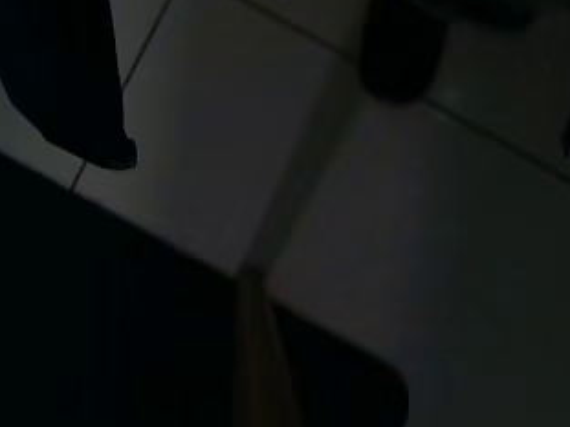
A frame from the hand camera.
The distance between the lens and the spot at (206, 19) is 0.67 m.
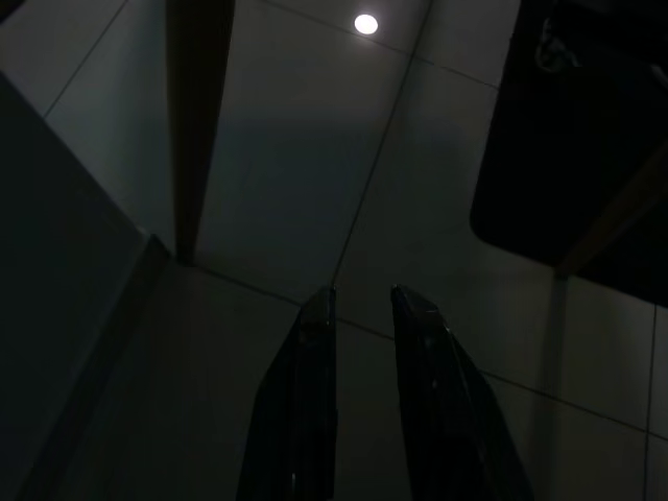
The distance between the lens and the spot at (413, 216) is 0.74 m.
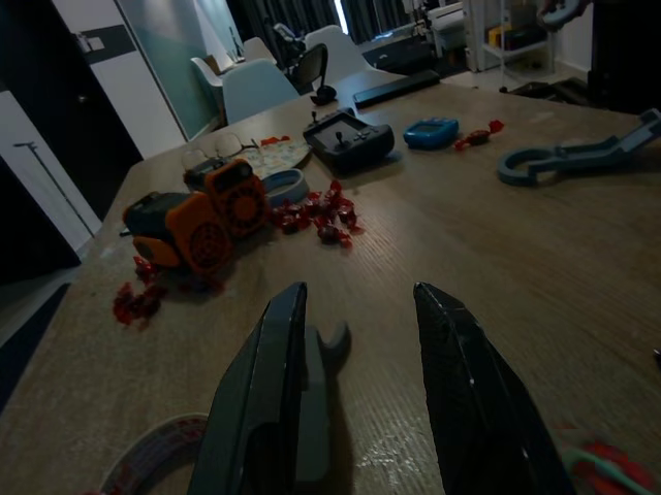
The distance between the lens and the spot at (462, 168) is 0.48 m.
